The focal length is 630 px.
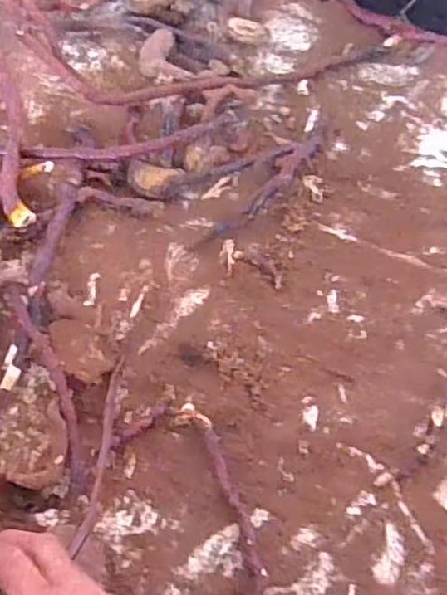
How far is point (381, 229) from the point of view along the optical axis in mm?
612

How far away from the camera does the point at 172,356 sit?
1.771 feet

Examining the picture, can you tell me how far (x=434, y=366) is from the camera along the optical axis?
1.801 feet

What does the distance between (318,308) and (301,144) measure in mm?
177

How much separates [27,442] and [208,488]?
6.01 inches

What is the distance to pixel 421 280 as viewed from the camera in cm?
58.7

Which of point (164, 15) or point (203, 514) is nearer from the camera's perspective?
point (203, 514)

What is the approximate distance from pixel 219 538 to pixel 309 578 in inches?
2.81

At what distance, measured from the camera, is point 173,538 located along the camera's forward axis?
1.568ft

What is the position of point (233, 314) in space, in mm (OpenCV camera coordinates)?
(9, 16, 563)

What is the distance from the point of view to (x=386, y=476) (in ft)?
1.65

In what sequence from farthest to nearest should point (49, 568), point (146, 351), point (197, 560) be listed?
point (146, 351)
point (197, 560)
point (49, 568)

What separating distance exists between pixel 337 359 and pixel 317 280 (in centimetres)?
7.7

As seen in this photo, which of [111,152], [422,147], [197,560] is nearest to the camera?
[197,560]

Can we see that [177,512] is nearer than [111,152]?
Yes

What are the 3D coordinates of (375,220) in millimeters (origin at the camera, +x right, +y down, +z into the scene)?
(147, -75, 617)

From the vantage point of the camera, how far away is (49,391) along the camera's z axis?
1.728ft

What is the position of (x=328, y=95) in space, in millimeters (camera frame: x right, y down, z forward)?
(114, -220, 684)

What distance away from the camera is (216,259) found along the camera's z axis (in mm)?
585

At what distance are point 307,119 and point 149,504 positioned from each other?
1.362 feet

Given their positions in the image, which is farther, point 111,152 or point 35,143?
point 35,143

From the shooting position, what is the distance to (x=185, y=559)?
1.543 feet

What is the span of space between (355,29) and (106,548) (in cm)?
61.0
